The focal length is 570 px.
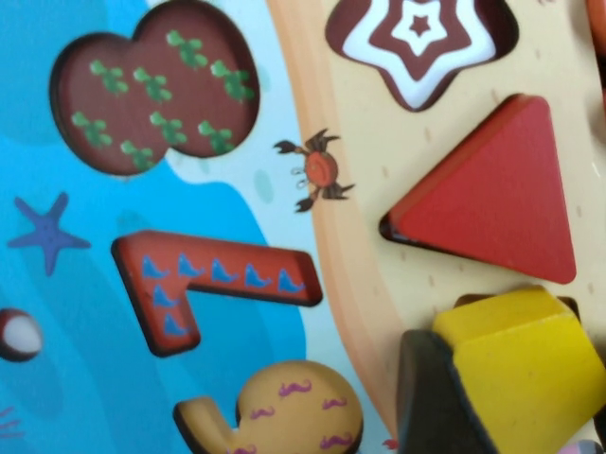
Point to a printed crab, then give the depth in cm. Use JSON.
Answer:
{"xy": [317, 170], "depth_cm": 10.6}

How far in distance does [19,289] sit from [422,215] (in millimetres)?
78

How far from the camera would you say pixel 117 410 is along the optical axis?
11.8 cm

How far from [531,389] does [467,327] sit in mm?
16

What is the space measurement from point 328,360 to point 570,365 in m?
0.04

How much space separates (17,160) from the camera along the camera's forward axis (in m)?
0.11

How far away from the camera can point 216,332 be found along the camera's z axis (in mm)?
114

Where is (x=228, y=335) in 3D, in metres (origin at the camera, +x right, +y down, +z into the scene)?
(-0.015, 0.020, 0.114)

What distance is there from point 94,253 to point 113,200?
0.01m

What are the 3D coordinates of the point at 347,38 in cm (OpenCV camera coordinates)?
(0.8, -3.5, 10.3)

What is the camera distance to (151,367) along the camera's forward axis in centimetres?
11.6

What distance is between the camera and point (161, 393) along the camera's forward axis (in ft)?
0.39

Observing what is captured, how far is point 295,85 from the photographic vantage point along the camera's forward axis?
0.10 meters

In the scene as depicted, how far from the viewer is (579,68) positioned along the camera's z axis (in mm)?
102

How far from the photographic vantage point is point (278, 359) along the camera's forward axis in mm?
115
